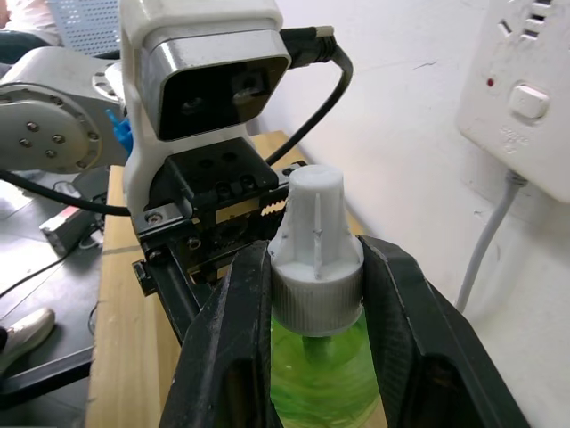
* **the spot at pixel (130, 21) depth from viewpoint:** 9.1 centimeters.
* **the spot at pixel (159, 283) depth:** 12.7 centimeters.
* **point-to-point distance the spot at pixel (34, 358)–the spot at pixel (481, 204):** 113.1 centimeters.
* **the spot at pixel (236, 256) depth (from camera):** 8.7 centimeters.
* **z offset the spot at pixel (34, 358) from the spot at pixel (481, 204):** 66.9 centimeters.
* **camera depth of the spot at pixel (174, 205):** 13.9 centimeters.
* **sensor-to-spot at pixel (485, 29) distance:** 17.6 centimeters.
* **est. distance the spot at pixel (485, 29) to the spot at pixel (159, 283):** 19.8 centimeters.
